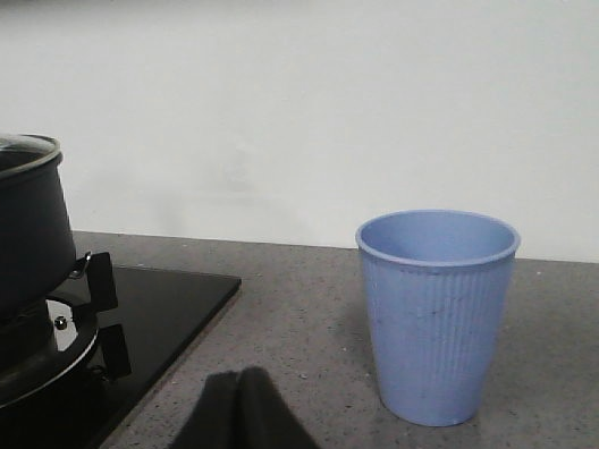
Query: On a centred gripper, which side is a bumper pad against the pale blue ribbed cup at x=436, y=265 least needed, right or left?
A) left B) right
Result: A
Query: Would tapping the pale blue ribbed cup at x=436, y=265 from the left move it closer to the middle of the image?
A) no B) yes
Result: A
